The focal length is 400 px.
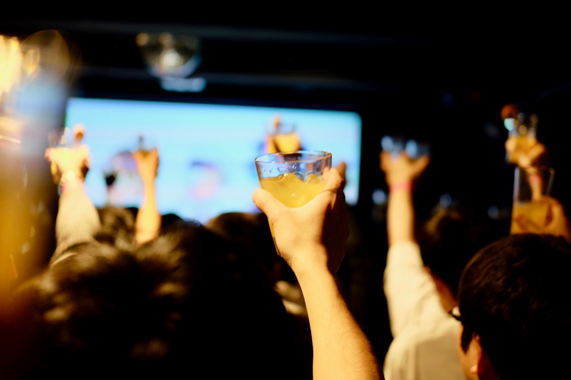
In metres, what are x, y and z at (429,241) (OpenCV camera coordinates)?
(0.62, 0.22, 1.72)

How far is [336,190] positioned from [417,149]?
1686 millimetres

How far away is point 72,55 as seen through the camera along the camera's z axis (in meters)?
4.04

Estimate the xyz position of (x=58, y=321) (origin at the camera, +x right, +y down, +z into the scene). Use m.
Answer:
(-0.33, 0.19, 0.57)

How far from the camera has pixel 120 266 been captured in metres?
0.63

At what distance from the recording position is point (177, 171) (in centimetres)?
386

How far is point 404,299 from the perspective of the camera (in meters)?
1.46

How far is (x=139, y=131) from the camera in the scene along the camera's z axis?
388cm

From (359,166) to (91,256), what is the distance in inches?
148

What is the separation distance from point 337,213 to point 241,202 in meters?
3.18

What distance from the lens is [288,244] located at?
70cm

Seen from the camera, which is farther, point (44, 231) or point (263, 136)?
point (263, 136)

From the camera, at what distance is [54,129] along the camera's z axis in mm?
3740

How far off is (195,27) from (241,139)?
109 cm

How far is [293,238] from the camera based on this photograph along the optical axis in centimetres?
70

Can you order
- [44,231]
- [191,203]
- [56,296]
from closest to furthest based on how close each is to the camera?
[56,296]
[44,231]
[191,203]

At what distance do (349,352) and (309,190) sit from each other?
32 centimetres

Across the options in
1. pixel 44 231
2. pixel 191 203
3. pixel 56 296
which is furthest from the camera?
pixel 191 203

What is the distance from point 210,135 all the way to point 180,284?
11.3ft

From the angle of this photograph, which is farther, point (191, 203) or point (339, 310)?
point (191, 203)

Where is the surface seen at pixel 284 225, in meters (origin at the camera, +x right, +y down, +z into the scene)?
(0.00, 0.06, 0.71)

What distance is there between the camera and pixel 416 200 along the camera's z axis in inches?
183

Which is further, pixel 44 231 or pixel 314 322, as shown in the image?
pixel 44 231
